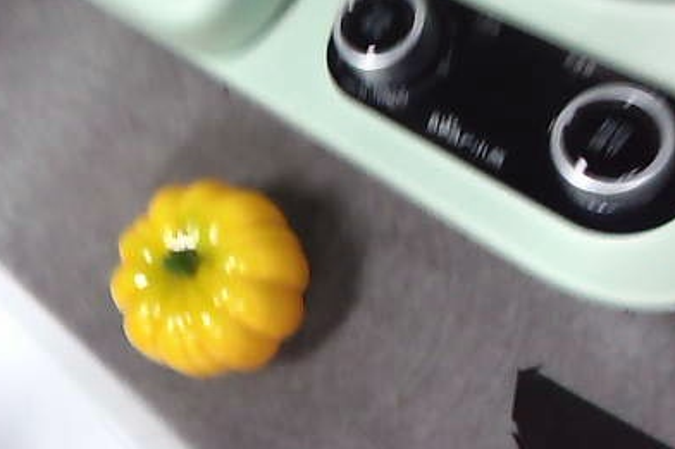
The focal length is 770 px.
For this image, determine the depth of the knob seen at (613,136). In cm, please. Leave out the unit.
22.3

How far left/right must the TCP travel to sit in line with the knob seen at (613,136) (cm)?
right 10.5

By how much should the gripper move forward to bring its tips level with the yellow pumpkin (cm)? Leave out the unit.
16.8

